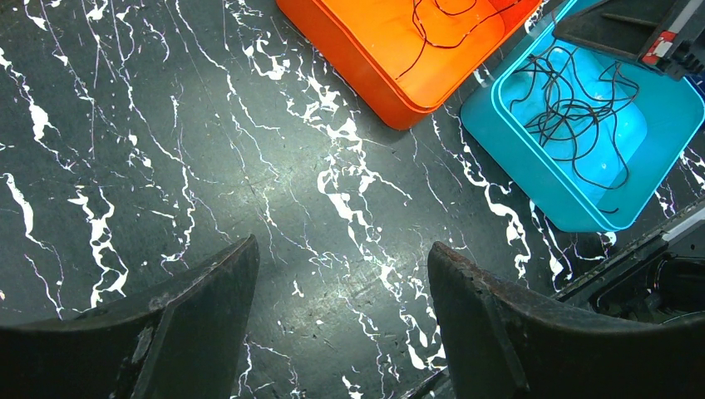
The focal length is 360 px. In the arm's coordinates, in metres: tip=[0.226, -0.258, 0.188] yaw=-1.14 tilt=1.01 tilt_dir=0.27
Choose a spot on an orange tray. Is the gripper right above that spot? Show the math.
Orange tray: pixel (375, 21)
Where the gripper would land: (295, 245)
Gap right in the picture ≈ 0.073 m
Gap up in the picture ≈ 0.215 m
Picture right, in the arm's axes = (cos(yaw), sin(yaw)) = (cos(-1.14), sin(-1.14)) = (0.418, -0.909)
Picture up, in the arm's axes = (-sin(yaw), cos(yaw)) = (0.909, 0.418)
Move = gap right * picture right + gap up * picture up = 0.073 * (0.418, -0.909) + 0.215 * (0.909, 0.418) = (0.226, 0.024) m
New position = tip + move = (0.226, -0.258) + (0.226, 0.024) = (0.452, -0.234) m
Distance to move = sqrt(0.226^2 + 0.024^2) = 0.227 m
Lined up (within 0.02 m)? 0.227 >= 0.02, so no
